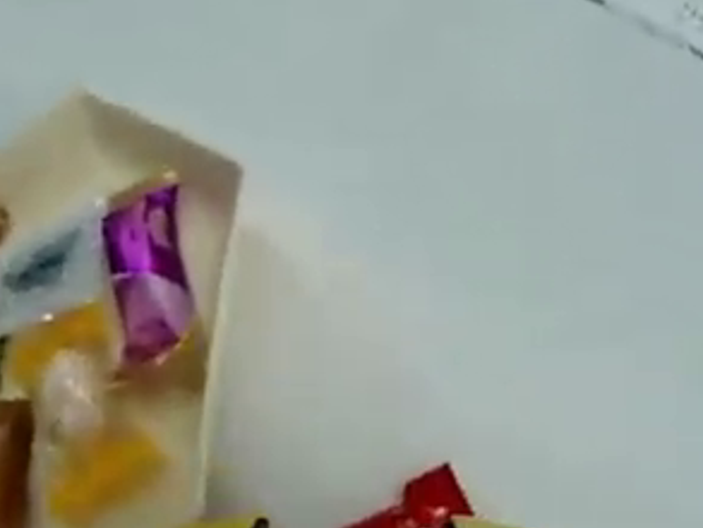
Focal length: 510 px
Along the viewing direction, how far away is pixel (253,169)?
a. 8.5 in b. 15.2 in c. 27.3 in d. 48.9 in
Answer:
a
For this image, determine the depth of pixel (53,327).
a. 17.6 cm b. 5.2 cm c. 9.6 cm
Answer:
a
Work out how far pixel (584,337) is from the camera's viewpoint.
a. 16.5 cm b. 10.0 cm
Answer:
a
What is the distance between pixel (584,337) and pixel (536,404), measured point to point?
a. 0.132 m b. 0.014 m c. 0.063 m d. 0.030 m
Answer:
d
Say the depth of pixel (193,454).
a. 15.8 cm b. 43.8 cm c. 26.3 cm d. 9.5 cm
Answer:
a
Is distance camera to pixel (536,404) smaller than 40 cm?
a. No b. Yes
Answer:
b
